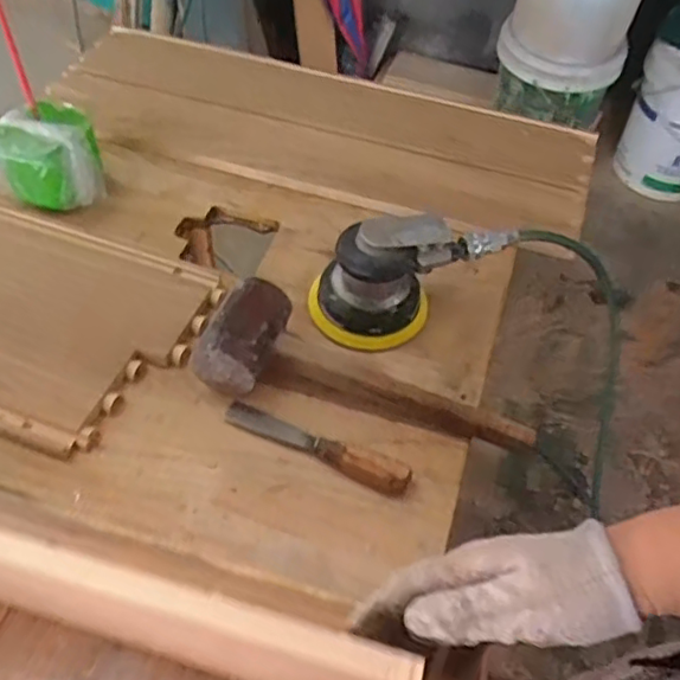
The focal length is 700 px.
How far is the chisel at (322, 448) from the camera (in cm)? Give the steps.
Opposite edges: (226, 412), (408, 485)
Real size ≈ 16.6 cm
Apparent size = √((408 - 226)² + (485 - 412)²) = 196 px
Distance = focal length × real size / apparent size = 700 × 16.6 / 196 = 59.3 cm
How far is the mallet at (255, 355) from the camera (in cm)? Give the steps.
Opposite edges: (237, 284), (528, 449)
Real size ≈ 29.3 cm
Apparent size = √((528 - 237)² + (449 - 284)²) = 335 px
Distance = focal length × real size / apparent size = 700 × 29.3 / 335 = 61.2 cm
